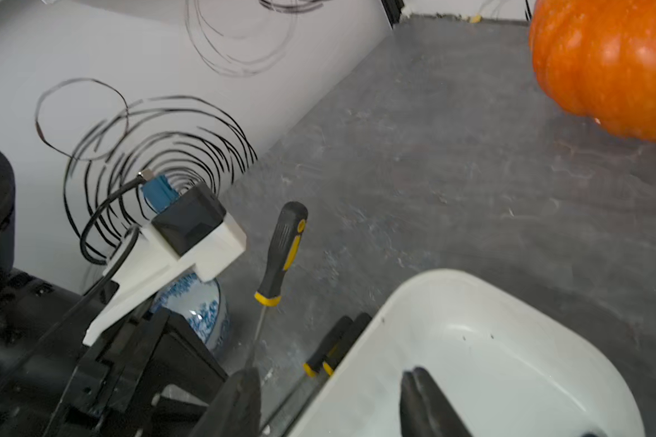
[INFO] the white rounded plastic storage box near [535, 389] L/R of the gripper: right
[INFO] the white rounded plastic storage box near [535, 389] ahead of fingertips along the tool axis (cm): 11.4
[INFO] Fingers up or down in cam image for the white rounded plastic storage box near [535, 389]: down
